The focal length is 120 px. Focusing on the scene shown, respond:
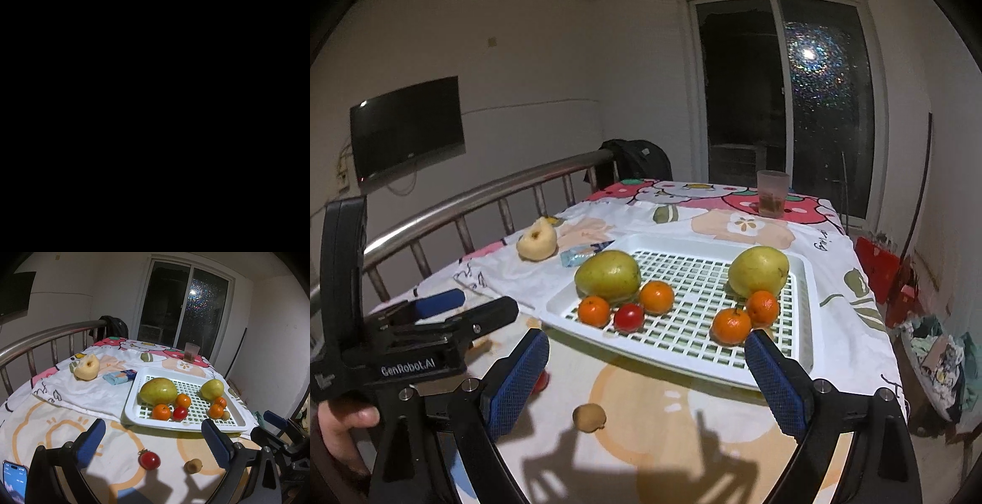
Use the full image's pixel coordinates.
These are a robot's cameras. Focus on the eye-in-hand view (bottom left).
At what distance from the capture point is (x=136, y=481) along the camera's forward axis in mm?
135

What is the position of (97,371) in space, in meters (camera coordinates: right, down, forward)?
(-0.168, -0.042, 0.336)

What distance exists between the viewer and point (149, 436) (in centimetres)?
21.6

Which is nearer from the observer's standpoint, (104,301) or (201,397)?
(201,397)

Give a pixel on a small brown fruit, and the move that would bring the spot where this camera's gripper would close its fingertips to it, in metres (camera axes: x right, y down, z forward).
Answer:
(192, 466), offset (0.065, 0.096, 0.024)

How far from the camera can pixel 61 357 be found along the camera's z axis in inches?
56.48

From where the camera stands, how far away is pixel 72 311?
1.289m

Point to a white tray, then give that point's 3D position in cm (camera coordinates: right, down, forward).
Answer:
(133, 405), at (-3.8, 3.9, 23.6)

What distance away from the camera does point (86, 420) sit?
20.9 centimetres

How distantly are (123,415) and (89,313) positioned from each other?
2390mm

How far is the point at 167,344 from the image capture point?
214.0 cm

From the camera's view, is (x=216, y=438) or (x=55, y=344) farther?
(x=55, y=344)

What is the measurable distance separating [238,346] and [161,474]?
237.5 cm

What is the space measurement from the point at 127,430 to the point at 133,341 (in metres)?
0.776

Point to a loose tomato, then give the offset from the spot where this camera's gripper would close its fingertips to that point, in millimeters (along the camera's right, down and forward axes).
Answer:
(150,460), offset (-4, 77, 21)

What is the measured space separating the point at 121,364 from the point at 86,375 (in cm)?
16.0

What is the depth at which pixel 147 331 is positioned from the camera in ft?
6.816

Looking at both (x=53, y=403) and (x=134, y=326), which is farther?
(x=134, y=326)

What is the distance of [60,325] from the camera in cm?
117.3

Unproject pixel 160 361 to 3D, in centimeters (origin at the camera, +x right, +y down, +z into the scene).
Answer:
(3.3, -10.9, 53.4)
